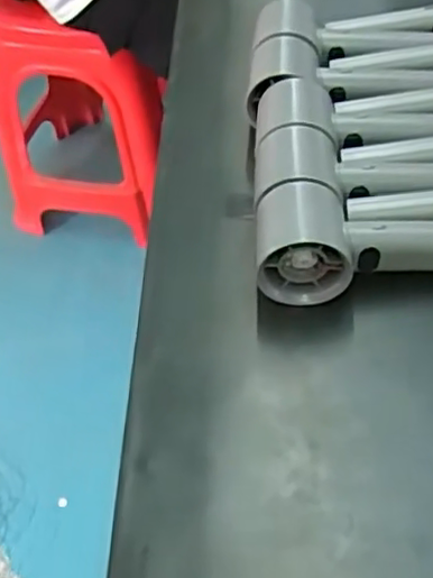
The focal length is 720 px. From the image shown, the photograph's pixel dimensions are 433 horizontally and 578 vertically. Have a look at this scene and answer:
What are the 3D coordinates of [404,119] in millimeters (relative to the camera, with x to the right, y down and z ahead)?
(132, -119, 501)

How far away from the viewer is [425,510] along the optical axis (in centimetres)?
35.8

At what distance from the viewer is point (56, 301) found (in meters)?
1.603

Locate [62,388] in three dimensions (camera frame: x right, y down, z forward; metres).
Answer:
(-0.335, 0.217, 1.563)

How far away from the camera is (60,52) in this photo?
4.091 feet

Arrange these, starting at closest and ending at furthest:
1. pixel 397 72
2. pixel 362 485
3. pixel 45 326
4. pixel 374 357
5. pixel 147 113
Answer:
pixel 362 485 < pixel 374 357 < pixel 397 72 < pixel 147 113 < pixel 45 326

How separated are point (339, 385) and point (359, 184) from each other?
0.136 m

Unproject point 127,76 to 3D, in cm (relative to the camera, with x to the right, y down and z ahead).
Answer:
(-15.2, -36.1, 122.3)

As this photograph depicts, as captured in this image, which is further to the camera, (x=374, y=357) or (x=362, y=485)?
(x=374, y=357)

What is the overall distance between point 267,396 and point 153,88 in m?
0.913

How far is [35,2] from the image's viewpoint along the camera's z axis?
3.931ft

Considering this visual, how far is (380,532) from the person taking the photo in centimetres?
35.2

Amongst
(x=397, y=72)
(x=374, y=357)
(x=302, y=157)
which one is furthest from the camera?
(x=397, y=72)

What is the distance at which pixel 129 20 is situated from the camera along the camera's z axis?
115.2 centimetres

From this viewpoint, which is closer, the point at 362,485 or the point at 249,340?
the point at 362,485

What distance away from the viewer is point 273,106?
20.34 inches

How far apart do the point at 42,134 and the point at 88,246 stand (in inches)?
14.60

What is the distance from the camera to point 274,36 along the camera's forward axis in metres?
0.552

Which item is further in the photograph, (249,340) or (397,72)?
(397,72)

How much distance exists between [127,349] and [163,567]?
3.930ft

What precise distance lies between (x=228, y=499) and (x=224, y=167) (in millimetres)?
251

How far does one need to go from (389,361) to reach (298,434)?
0.238ft

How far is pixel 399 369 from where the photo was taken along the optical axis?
1.347 ft
